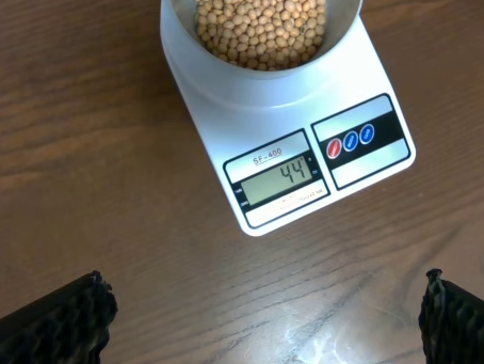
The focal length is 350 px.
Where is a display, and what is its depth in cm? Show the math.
Pixel: (287, 175)
Opposite edges: (245, 194), (307, 167)
Size in pixels = √((307 − 245)² + (194 − 167)²) = 68 px
Actual size ≈ 5.2 cm
Distance from the camera = focal length × actual size / size in pixels = 350 × 5.2 / 68 = 26.8 cm
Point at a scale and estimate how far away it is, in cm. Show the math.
Pixel: (304, 131)
Opposite edges: (193, 120), (371, 42)
Size in pixels = √((371 − 193)² + (120 − 42)²) = 194 px
Actual size ≈ 15.2 cm
Distance from the camera = focal length × actual size / size in pixels = 350 × 15.2 / 194 = 27.4 cm
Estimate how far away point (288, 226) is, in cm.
27.9
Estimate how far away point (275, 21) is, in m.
0.234
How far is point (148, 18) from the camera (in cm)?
28.0
